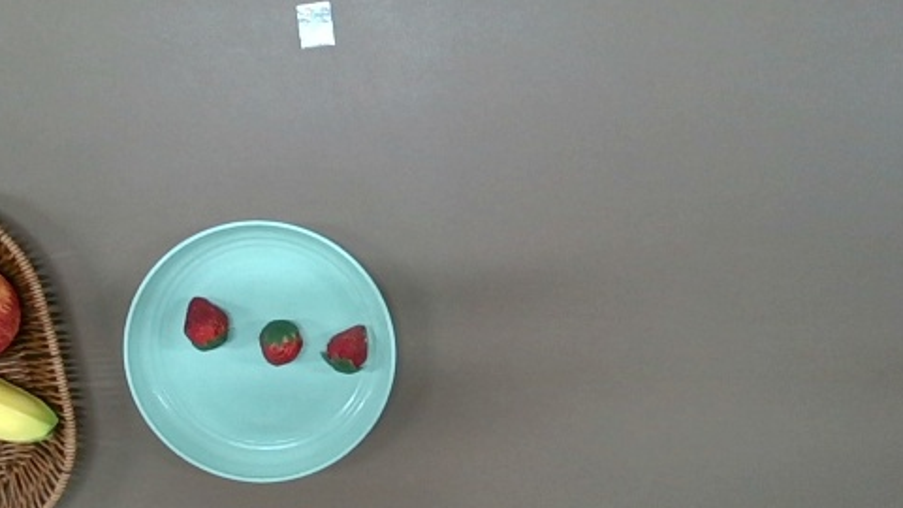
Someone directly behind the camera, looking where it looks, wants to face the plate at (249, 422). Should they turn left or right?
Answer:
left
If you guide a person sharing the camera's view toward the plate at (249, 422) by clock directions, with 12 straight ahead, is it closer to 3 o'clock or 9 o'clock?
Answer:
9 o'clock
